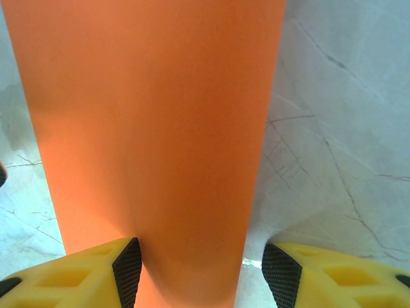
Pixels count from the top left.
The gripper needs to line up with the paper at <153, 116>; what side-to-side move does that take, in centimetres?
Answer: Left by 1.7 centimetres
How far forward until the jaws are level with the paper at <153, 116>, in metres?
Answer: 0.009 metres
